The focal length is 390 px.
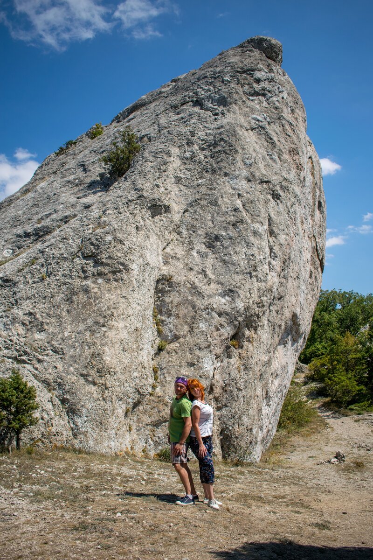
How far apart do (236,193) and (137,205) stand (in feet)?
9.50

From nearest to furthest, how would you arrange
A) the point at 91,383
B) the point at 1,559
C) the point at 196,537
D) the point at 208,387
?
the point at 1,559
the point at 196,537
the point at 91,383
the point at 208,387

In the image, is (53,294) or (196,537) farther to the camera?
(53,294)

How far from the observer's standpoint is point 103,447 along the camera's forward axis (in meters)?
7.63

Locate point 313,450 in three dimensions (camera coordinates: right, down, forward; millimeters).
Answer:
(4025, 5383, 12500)

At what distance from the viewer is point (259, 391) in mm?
10289

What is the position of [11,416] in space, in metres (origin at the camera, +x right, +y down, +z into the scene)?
(-3.09, 2.41, 6.96)

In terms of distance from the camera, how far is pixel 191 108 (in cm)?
1312

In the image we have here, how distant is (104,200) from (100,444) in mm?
5901

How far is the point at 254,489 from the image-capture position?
7.12m

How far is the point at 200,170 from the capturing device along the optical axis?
11.4 meters

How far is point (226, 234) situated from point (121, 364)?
441 centimetres

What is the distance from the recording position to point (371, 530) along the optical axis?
17.9 feet

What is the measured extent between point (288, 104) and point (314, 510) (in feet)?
42.9

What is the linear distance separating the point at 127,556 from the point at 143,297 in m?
6.02

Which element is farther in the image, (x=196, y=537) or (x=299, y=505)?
(x=299, y=505)

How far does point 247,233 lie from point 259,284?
1418 mm

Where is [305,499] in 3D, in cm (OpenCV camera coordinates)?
(209, 386, 694)

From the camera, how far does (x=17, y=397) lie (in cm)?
689

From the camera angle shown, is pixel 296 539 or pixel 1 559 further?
pixel 296 539

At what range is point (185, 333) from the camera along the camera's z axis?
9.51m

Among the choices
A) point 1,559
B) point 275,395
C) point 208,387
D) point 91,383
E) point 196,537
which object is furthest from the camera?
point 275,395

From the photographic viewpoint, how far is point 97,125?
57.7ft
